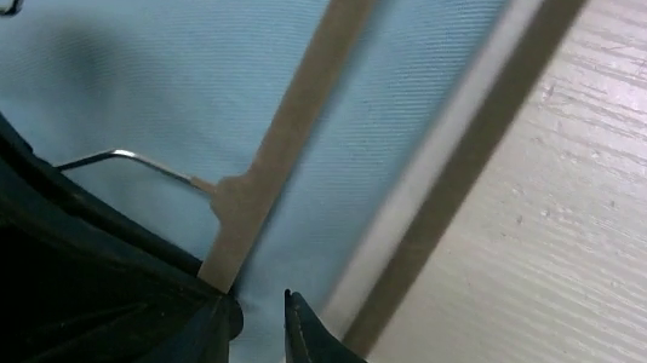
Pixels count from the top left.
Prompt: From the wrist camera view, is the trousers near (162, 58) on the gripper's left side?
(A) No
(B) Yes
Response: (B) Yes

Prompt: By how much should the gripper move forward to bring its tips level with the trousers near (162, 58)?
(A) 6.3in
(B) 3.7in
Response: (B) 3.7in

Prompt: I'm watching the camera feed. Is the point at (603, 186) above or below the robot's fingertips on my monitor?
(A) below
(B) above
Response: (B) above

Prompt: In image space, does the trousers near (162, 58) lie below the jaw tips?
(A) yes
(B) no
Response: (B) no

